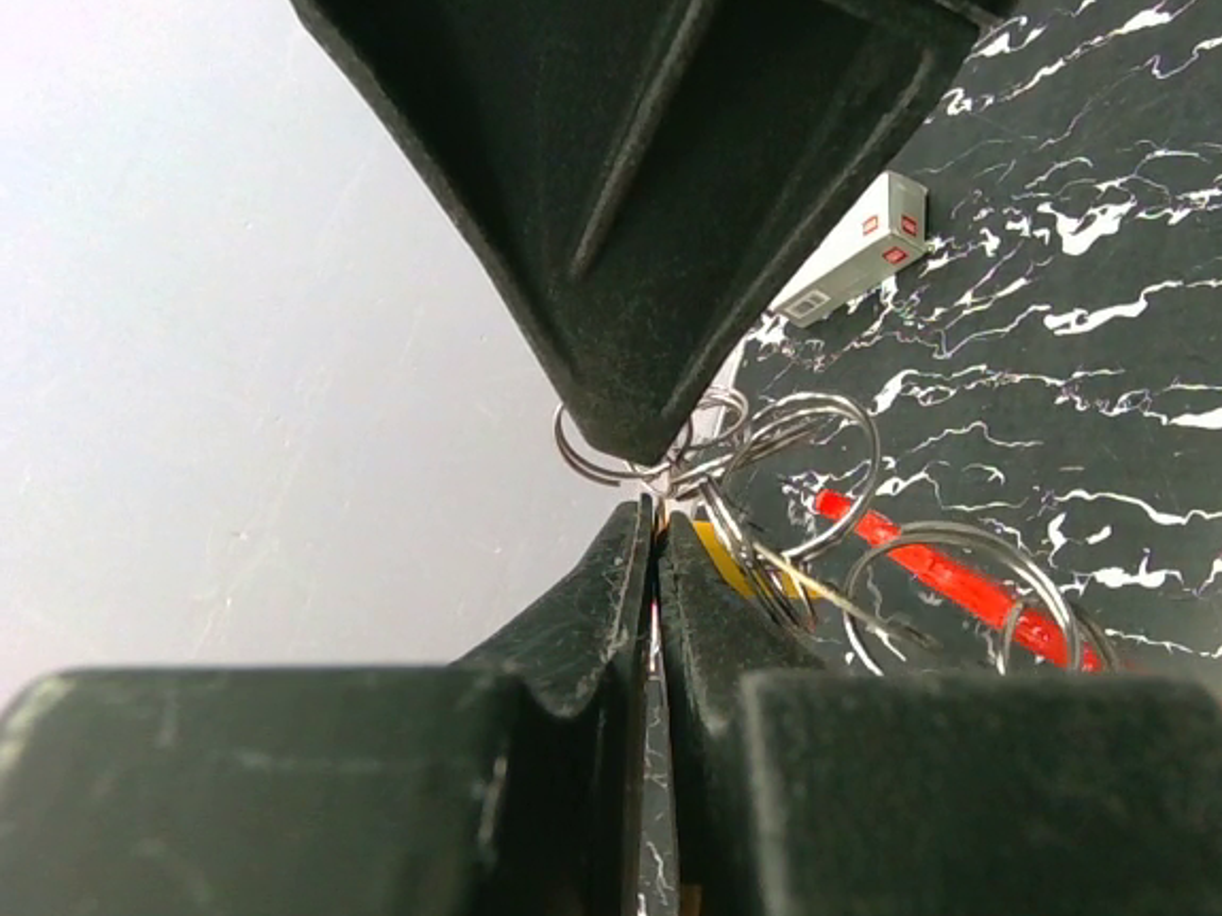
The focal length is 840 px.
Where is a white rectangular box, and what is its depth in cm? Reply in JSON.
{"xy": [876, 241], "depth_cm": 51.9}
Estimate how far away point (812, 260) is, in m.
0.565
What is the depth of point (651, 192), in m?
0.099
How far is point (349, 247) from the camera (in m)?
0.566
